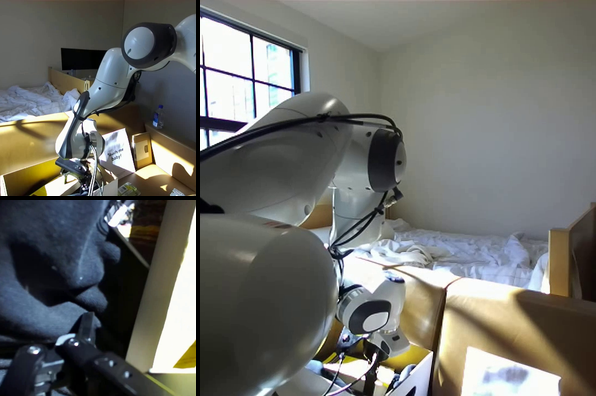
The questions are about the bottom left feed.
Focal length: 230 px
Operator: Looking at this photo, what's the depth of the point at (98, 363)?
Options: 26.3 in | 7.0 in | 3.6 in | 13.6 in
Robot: 3.6 in
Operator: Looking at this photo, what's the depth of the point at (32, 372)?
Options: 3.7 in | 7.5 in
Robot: 3.7 in
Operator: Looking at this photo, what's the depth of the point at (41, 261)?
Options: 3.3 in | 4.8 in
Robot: 4.8 in
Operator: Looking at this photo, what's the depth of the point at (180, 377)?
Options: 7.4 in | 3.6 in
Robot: 3.6 in
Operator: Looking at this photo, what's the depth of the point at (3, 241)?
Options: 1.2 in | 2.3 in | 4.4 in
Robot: 4.4 in
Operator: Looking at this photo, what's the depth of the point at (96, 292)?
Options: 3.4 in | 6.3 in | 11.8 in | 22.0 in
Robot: 6.3 in
